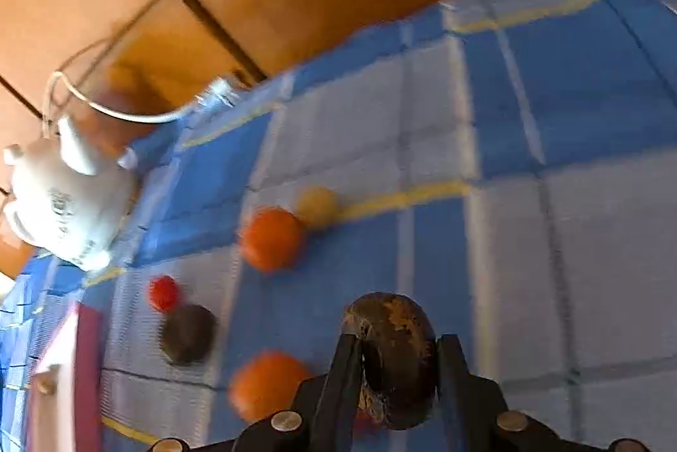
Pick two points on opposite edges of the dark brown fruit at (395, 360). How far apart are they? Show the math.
Physical span ~ 4.9 cm
Endpoints: (378, 291), (412, 428)
Span in the image = sqrt((412 - 378)**2 + (428 - 291)**2) = 141 px
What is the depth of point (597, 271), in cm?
15.8
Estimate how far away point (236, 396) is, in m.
0.171
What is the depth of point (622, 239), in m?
0.159
